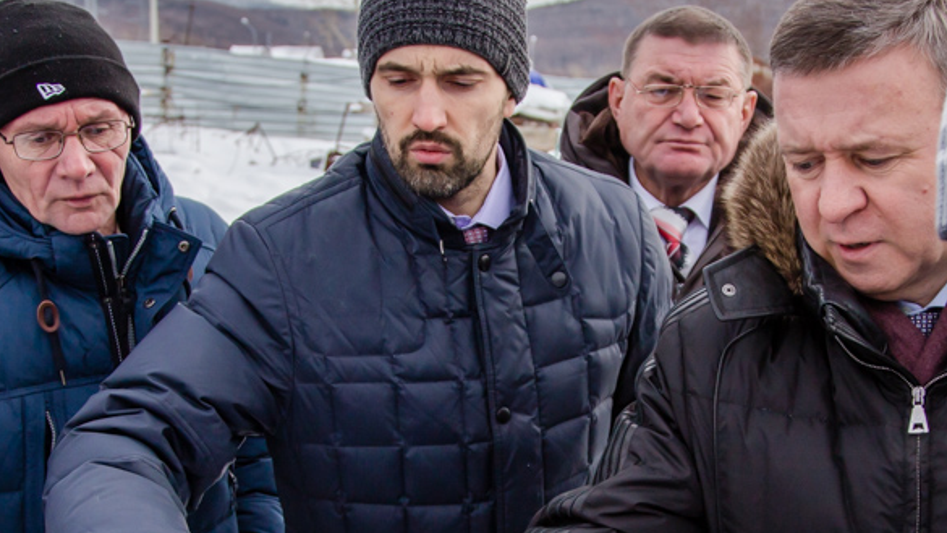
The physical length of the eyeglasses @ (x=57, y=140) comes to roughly thirteen centimetres.
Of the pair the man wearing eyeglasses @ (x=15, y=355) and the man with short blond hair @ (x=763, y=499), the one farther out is the man wearing eyeglasses.
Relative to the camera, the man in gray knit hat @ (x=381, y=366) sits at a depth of one hundred thirty-eight centimetres.
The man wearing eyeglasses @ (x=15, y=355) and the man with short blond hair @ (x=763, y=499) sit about seventy-nine centimetres from each other.
